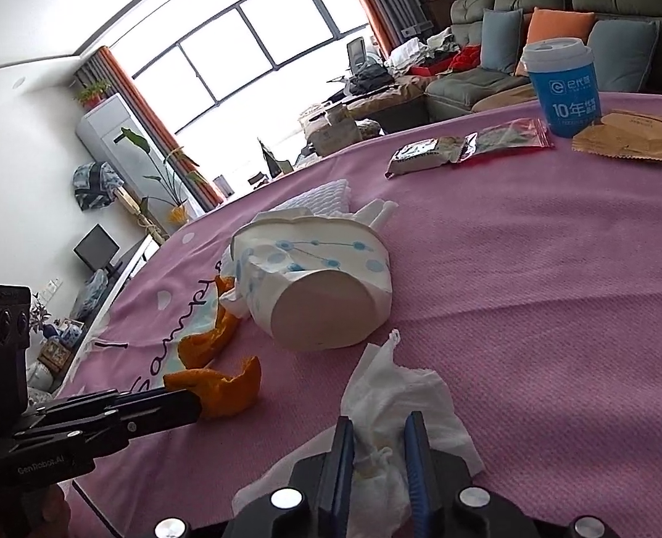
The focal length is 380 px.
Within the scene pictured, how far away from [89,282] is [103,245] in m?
0.422

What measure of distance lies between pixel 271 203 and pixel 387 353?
318 millimetres

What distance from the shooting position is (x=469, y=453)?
103 millimetres

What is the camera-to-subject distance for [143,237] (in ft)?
10.555

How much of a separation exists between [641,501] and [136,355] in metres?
0.374

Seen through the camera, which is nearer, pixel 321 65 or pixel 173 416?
pixel 173 416

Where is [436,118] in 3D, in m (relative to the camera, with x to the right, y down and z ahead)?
(0.615, -0.950, 2.156)

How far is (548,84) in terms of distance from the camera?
223 millimetres

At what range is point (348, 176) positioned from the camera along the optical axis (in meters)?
0.360

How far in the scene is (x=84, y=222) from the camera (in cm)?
267.9

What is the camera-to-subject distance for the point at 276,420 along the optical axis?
6.62 inches

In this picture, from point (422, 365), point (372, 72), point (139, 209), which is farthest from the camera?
point (139, 209)

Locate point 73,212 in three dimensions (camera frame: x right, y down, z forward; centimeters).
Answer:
(-212.9, -55.8, 258.2)

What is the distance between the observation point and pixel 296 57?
4.487 metres

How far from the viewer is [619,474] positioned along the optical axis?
0.075m

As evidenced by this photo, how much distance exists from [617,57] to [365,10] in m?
2.851

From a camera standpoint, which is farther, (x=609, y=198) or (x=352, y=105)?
(x=352, y=105)

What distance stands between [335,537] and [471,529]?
2.8 centimetres

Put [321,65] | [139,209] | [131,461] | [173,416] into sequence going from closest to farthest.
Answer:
1. [173,416]
2. [131,461]
3. [139,209]
4. [321,65]

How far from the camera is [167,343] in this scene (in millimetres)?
295

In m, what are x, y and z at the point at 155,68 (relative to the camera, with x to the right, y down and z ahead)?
(-2.369, -2.750, 4.156)

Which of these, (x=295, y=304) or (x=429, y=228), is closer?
(x=295, y=304)

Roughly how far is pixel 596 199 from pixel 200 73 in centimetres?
533.3
